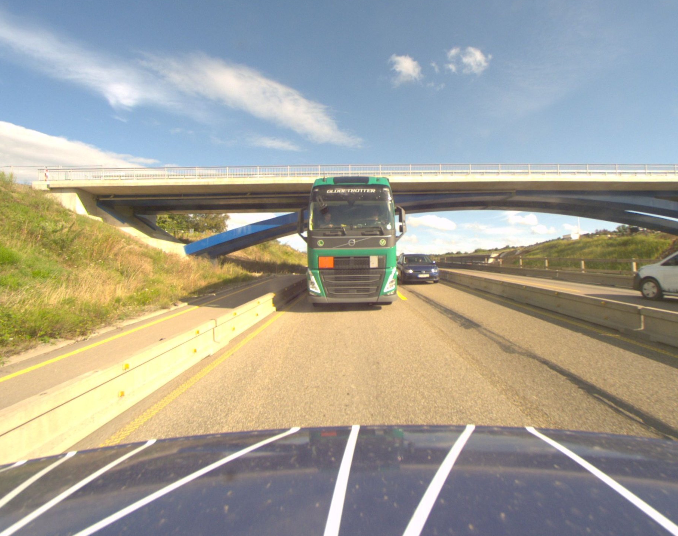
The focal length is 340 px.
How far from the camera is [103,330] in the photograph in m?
8.03

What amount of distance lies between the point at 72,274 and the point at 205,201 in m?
19.2

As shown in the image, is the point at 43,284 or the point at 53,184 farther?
the point at 53,184

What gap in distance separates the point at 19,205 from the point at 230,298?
1027 centimetres

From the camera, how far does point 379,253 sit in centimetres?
918

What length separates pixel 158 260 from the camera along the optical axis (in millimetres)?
18933

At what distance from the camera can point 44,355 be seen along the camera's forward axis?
630 centimetres

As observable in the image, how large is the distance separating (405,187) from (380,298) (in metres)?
21.2

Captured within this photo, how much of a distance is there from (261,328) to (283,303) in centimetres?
267

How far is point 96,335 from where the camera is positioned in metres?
7.34

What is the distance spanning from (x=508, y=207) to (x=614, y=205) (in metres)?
9.08

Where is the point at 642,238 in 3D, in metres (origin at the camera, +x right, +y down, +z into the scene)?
(50.39, -4.89, 53.37)

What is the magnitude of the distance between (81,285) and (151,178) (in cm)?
1923

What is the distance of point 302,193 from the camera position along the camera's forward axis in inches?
1176

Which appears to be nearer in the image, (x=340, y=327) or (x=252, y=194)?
(x=340, y=327)

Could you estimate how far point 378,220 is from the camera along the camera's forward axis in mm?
11069

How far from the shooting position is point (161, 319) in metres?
9.74

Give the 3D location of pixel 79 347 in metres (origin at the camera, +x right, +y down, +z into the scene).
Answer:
(-4.91, 1.50, 6.81)

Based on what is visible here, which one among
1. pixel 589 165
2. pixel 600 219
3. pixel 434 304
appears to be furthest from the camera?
pixel 600 219

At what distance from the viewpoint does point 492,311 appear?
29.1ft

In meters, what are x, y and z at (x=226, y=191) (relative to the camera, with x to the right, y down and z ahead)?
(-9.51, -6.54, 29.47)

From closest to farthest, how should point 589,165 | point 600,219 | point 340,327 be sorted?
point 340,327 → point 589,165 → point 600,219

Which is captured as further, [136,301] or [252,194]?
[252,194]
